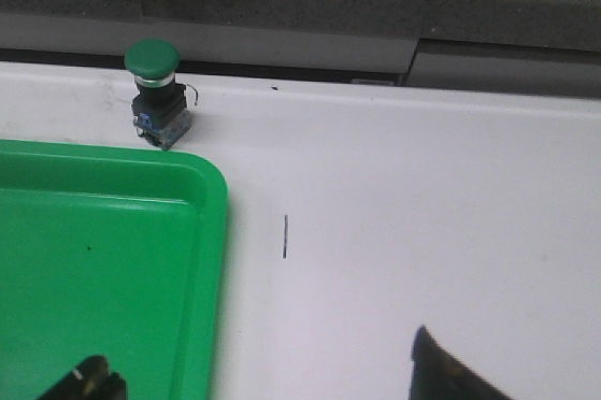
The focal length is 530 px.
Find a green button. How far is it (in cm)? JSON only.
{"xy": [151, 58], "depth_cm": 36.8}
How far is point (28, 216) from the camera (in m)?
0.379
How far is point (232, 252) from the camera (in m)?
0.371
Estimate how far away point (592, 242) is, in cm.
38.8
